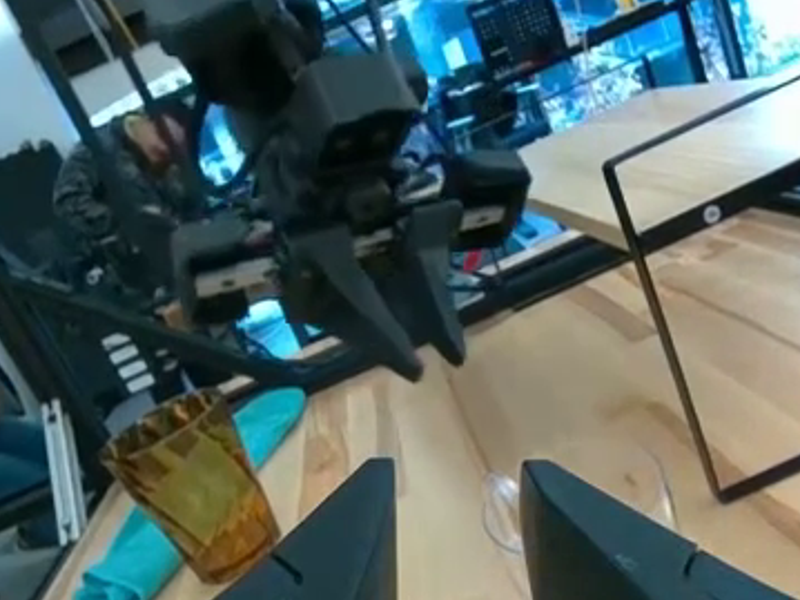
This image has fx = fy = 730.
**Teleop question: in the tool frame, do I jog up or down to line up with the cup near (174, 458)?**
down

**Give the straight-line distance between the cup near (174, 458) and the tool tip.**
~15.3 in

